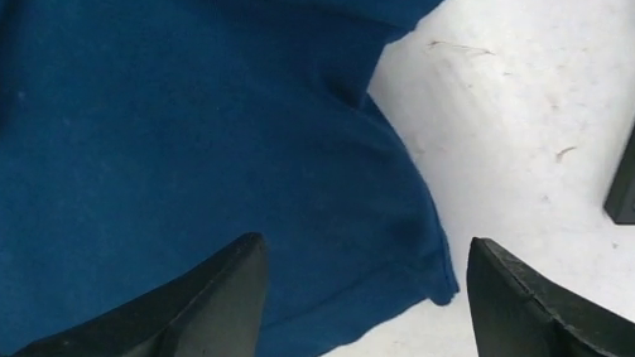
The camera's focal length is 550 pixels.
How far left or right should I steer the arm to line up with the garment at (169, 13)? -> left: 51mm
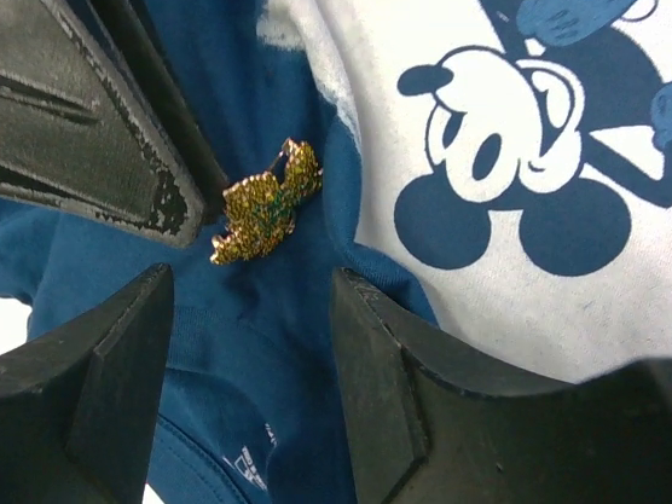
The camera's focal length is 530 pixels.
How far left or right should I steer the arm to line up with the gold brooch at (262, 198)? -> right: 4mm
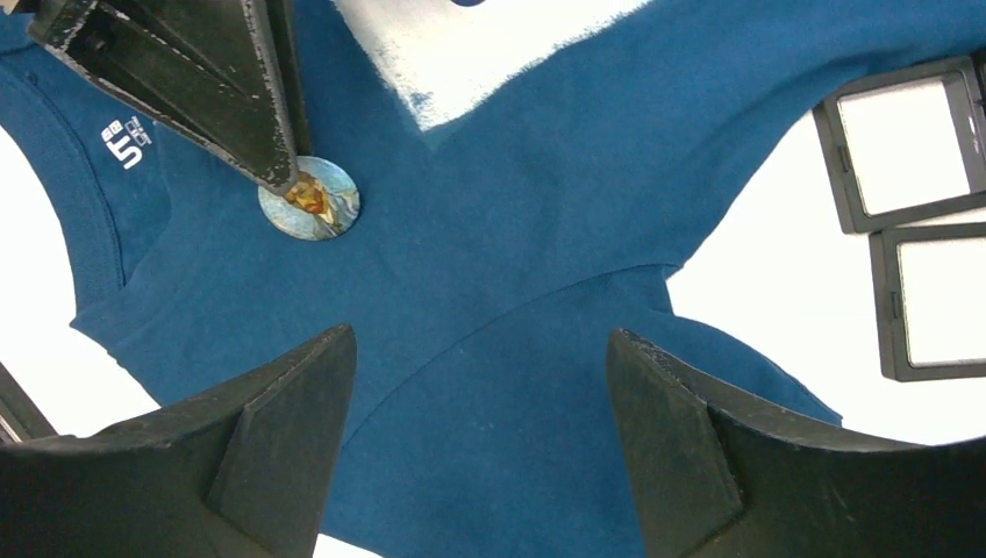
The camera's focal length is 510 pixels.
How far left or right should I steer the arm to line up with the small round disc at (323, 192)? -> left: 71mm
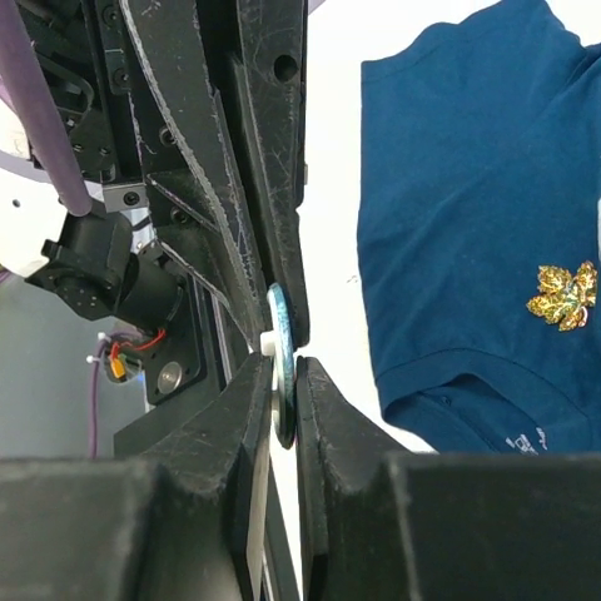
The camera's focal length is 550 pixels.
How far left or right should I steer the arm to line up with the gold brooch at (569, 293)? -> right: 165mm
